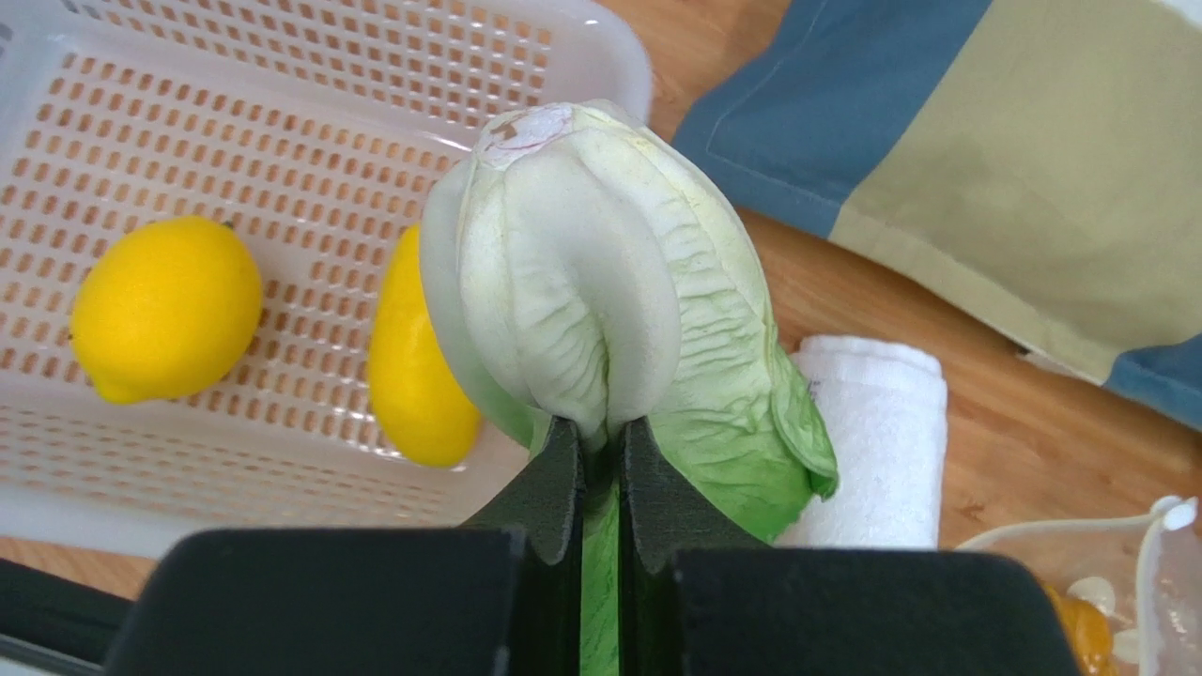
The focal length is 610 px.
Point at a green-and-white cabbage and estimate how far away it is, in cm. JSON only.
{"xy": [594, 283], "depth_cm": 12.0}
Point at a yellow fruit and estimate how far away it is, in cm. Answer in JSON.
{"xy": [169, 301], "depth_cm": 25.7}
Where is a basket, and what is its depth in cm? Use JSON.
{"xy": [277, 115], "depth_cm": 33.7}
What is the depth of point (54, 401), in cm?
27.7
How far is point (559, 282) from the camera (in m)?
0.120
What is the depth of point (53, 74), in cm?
30.5
